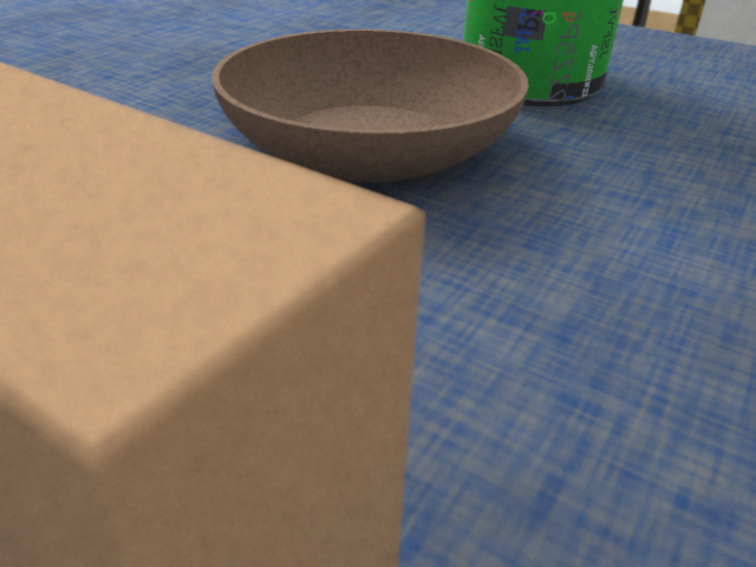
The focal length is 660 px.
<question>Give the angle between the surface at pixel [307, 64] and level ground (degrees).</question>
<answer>Approx. 57 degrees.</answer>
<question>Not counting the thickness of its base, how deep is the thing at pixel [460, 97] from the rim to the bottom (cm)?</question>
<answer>Approx. 3 cm.</answer>
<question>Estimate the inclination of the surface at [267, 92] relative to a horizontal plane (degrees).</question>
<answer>Approx. 46 degrees.</answer>
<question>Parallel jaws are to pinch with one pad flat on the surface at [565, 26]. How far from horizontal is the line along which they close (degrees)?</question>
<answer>Approx. 0 degrees.</answer>
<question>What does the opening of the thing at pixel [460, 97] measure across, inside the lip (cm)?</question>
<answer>Approx. 12 cm.</answer>
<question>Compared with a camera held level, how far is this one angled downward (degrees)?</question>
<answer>Approx. 36 degrees.</answer>
